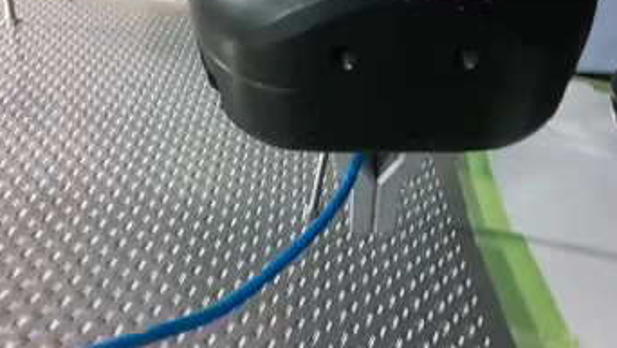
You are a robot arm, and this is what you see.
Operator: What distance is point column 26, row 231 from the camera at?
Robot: 421 mm
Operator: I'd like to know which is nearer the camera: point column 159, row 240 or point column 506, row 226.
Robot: point column 159, row 240
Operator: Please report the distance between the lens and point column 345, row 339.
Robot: 383 mm
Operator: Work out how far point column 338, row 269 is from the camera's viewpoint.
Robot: 438 mm
